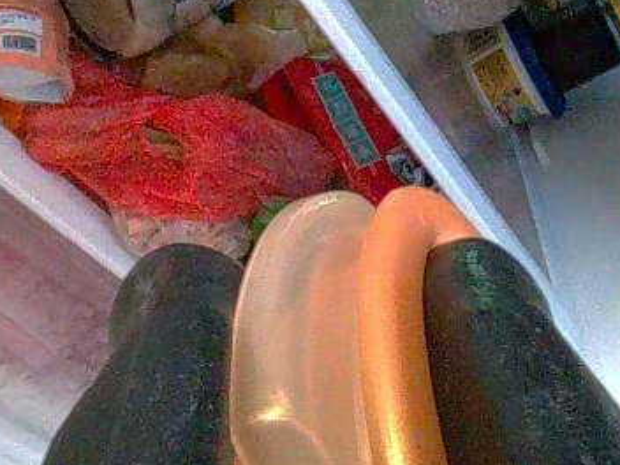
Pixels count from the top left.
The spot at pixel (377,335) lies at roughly 3.0 in from the camera.
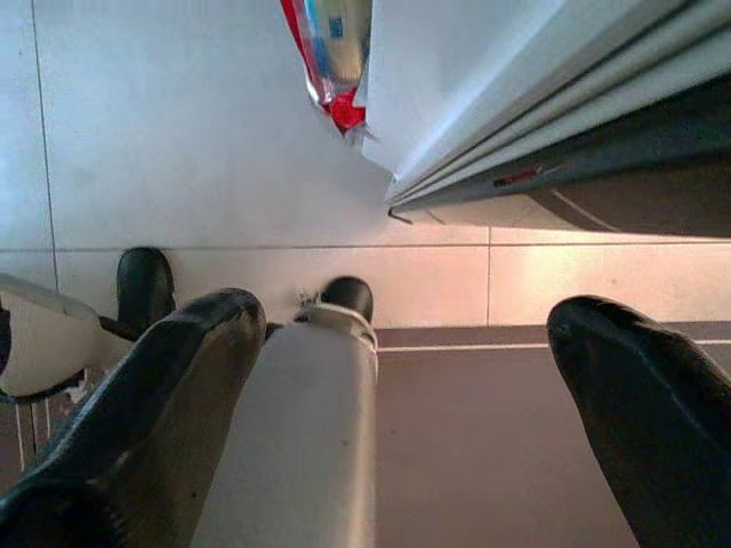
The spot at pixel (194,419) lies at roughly 2.8 in from the camera.
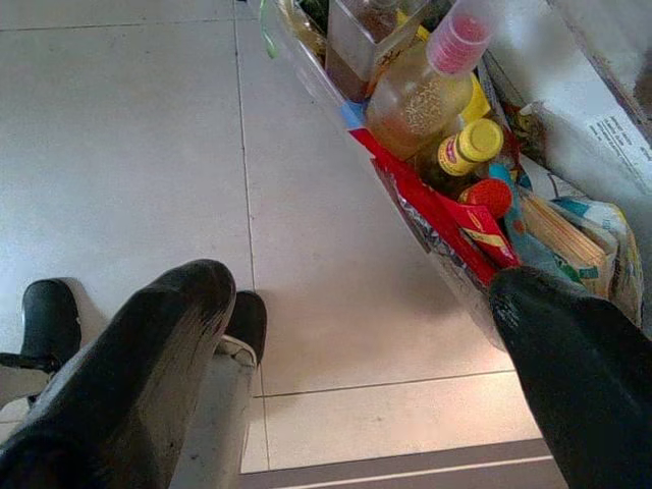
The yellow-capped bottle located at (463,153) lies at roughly 12.2 in from the camera.
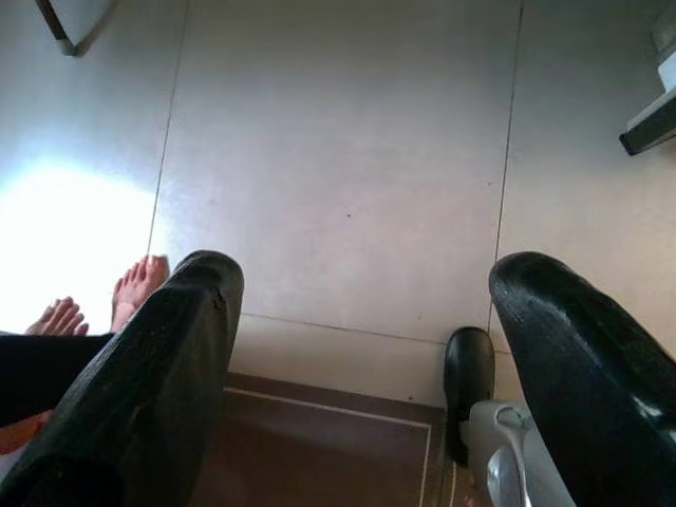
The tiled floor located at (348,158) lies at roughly 26.6 in from the camera.
